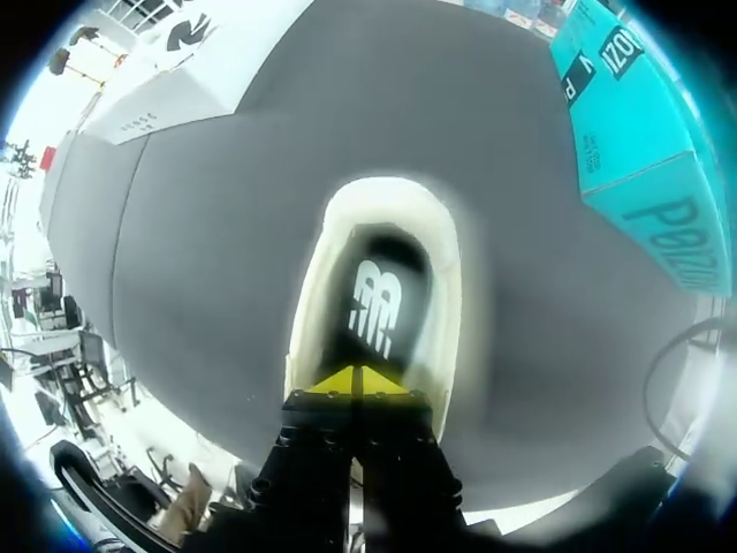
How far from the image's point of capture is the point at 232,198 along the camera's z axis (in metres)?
0.20

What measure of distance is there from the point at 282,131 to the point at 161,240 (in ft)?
0.62

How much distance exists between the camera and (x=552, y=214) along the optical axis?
16.4 cm

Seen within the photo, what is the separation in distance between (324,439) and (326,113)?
0.24 m

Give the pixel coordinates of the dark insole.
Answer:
(375, 302)

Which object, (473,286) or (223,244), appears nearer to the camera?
(473,286)

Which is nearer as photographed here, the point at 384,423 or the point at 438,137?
the point at 384,423

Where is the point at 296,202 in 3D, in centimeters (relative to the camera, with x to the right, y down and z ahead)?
(-5.4, -6.4, 19.2)

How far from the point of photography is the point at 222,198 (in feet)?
0.66

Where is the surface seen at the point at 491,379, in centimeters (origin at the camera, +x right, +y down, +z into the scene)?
(11.2, 8.7, 17.6)

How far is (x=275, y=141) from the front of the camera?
194 millimetres

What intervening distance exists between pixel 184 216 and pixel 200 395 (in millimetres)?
206

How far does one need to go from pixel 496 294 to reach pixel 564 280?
0.08 m

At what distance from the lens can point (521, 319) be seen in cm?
17.1

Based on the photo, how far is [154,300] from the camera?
0.724ft

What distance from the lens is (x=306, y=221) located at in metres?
0.19

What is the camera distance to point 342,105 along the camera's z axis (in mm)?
185
